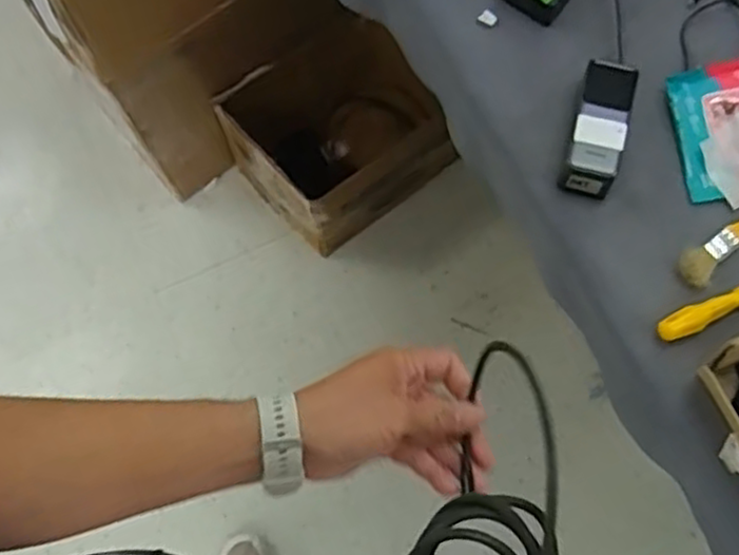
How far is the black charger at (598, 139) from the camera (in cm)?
76.5
